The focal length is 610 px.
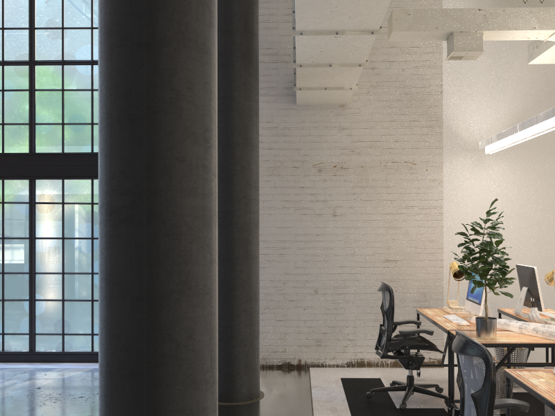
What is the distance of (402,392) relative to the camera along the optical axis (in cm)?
587

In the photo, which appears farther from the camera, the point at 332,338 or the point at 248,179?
the point at 332,338

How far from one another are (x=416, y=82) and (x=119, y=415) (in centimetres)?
552

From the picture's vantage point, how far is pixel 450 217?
697 centimetres

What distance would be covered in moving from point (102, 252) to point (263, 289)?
448 centimetres

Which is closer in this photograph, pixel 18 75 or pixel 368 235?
pixel 368 235

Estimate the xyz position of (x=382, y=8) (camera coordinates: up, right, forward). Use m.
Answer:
(1.28, 0.68, 3.97)

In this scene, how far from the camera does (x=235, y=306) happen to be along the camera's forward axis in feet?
18.4

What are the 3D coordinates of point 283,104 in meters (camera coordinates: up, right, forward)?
(1.18, 0.07, 7.07)

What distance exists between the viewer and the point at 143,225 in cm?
253

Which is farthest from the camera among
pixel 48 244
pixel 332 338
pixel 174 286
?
pixel 48 244

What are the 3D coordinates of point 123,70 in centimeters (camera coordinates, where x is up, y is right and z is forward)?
(57, -64, 257)

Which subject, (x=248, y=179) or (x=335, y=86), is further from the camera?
(x=335, y=86)

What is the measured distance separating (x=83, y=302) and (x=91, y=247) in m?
0.67

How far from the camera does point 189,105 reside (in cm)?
260

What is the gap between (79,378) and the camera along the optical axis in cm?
653

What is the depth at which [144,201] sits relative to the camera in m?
2.53

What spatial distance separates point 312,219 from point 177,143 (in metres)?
4.54

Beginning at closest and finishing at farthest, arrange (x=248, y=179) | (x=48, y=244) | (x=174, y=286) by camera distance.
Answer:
(x=174, y=286) → (x=248, y=179) → (x=48, y=244)

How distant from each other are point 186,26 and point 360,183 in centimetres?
463

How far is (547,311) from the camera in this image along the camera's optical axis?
241 inches

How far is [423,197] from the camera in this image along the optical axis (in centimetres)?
699

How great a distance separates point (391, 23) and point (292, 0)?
85 cm
